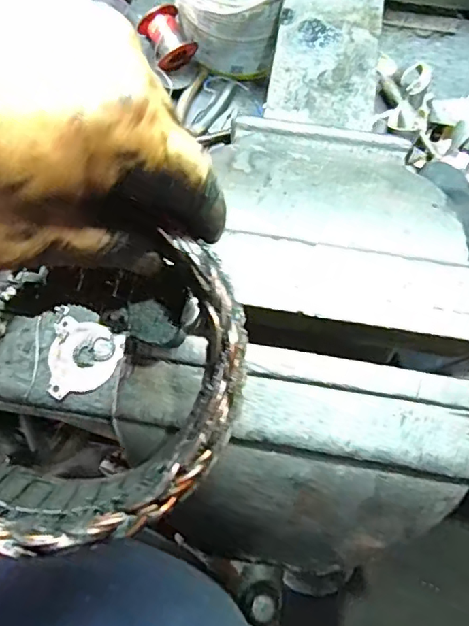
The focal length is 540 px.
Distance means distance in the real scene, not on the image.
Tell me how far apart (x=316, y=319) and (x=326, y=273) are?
0.028 m

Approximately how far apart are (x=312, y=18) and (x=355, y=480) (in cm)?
43.7

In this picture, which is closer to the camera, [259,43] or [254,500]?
[254,500]

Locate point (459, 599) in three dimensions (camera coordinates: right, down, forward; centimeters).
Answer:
(49.8, 62.8, 128.4)

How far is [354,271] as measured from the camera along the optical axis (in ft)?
1.028

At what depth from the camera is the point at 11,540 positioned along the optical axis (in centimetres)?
18.2

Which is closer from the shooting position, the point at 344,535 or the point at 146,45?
the point at 344,535

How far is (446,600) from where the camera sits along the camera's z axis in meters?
1.300

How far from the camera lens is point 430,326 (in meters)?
0.301

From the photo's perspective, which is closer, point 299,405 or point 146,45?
point 299,405

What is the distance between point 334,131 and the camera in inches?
16.99

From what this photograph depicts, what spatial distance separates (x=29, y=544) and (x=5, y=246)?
97 mm

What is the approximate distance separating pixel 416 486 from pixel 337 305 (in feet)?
0.331

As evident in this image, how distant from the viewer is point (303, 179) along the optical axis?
0.360 m

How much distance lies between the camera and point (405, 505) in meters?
0.298

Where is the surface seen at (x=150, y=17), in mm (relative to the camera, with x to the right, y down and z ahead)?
(-98, -346, 598)

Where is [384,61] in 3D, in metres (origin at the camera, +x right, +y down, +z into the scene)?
(0.190, -0.318, 0.653)

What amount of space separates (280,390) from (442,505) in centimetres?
10.1

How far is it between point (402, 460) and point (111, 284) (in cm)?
17.3

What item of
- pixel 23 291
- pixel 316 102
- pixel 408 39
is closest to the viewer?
pixel 23 291

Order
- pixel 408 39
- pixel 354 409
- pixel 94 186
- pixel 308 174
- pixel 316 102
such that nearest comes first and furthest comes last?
pixel 94 186 < pixel 354 409 < pixel 308 174 < pixel 316 102 < pixel 408 39

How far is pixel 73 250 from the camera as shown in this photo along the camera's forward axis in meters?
0.171

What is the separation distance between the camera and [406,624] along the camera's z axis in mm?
1333
